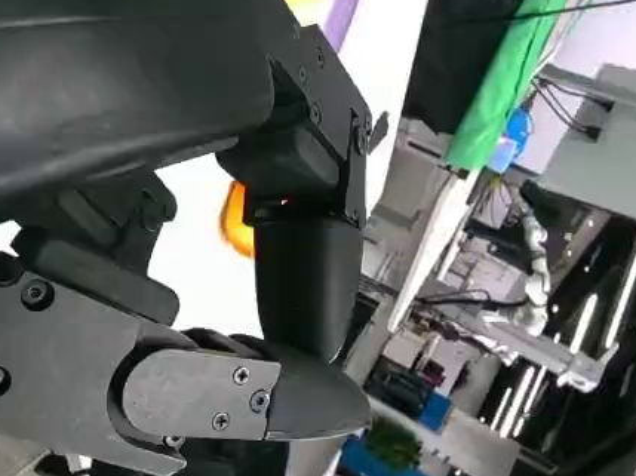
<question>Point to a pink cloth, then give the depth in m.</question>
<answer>There isn't a pink cloth in this view.</answer>
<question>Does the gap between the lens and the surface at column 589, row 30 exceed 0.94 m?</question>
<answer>yes</answer>
